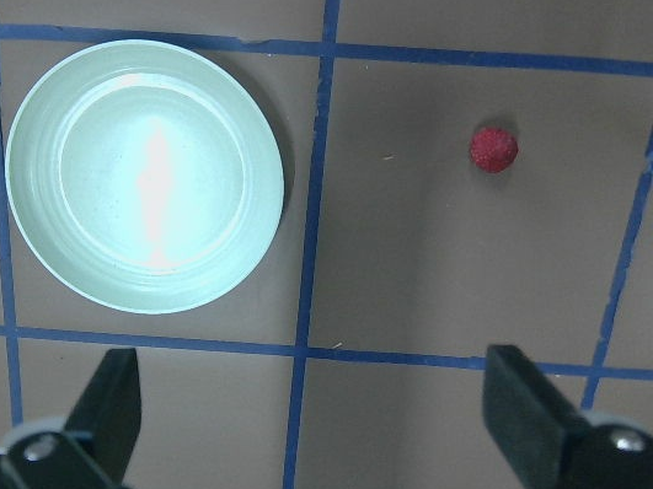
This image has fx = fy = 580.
the plate near [145, 179] span across ... 19.3 centimetres
